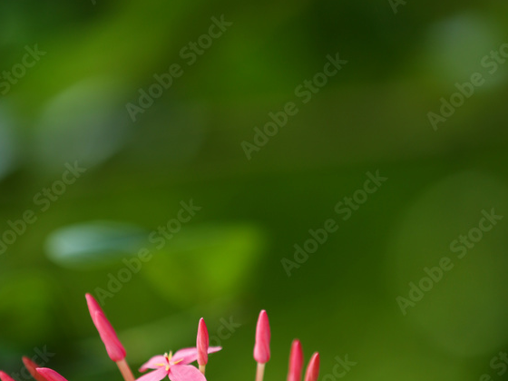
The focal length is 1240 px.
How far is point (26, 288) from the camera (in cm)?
41.7
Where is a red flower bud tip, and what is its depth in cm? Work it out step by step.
Position in the image: (105, 330)
Endpoints: (86, 293), (120, 361)
Size in the image = sqrt((120 - 86)^2 + (361 - 293)^2) = 76 px
Actual size ≈ 1.8 cm
Depth = focal length * actual size / size in the image = 1240 * 1.8 / 76 = 29.4 cm
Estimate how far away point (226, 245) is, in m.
0.43
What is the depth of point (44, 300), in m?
0.43
